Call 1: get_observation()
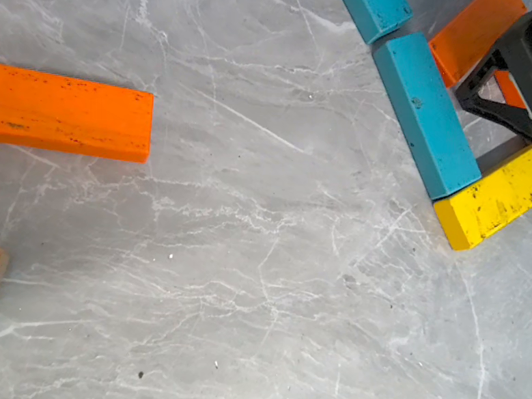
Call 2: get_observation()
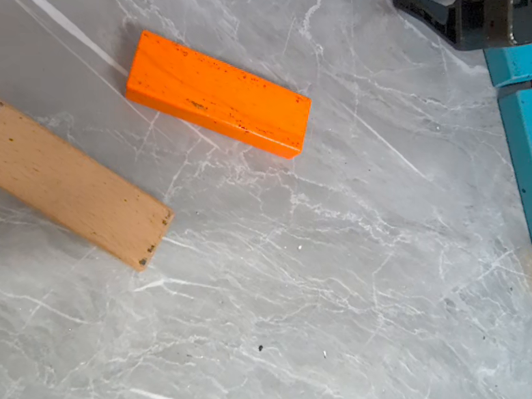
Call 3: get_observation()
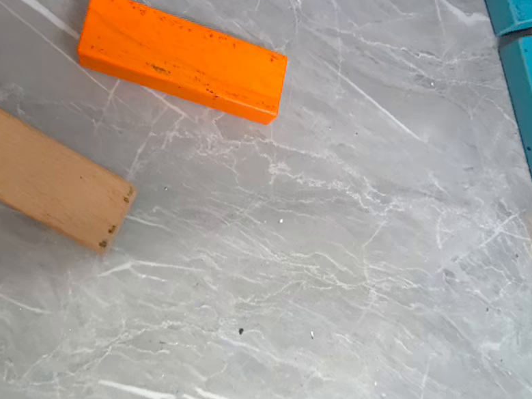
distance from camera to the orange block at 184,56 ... 198 millimetres.
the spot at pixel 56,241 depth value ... 185 millimetres.
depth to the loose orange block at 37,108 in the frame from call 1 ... 193 millimetres.
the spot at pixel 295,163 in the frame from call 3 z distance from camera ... 223 millimetres.
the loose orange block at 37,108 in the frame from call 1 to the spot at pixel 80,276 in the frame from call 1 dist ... 70 millimetres.
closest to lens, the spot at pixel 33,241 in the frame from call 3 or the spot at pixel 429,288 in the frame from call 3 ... The spot at pixel 33,241 in the frame from call 3.
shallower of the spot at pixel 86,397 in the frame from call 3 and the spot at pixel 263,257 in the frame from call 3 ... The spot at pixel 86,397 in the frame from call 3.
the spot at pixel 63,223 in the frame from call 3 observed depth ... 174 millimetres.
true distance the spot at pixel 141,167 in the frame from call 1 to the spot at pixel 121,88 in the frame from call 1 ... 38 millimetres.
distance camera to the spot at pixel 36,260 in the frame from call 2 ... 194 millimetres.
